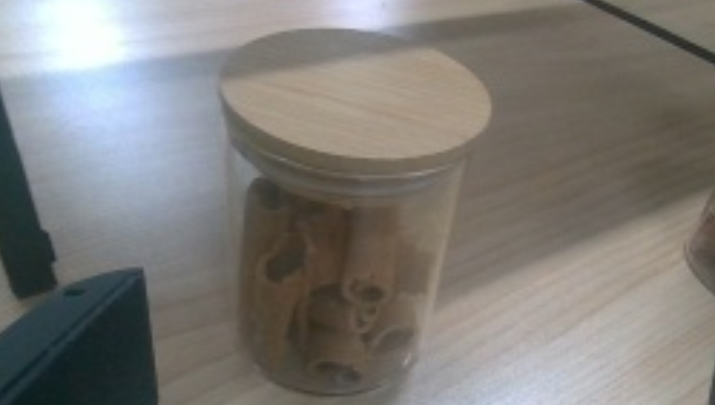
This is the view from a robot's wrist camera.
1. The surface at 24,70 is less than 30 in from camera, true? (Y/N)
Y.
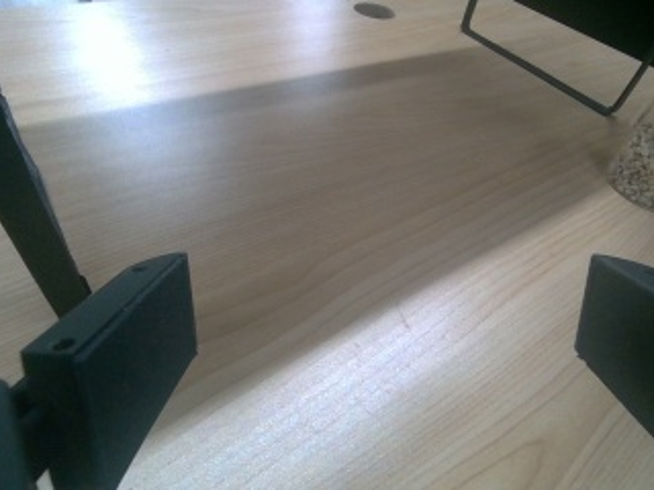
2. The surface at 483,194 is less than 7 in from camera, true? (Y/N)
N.
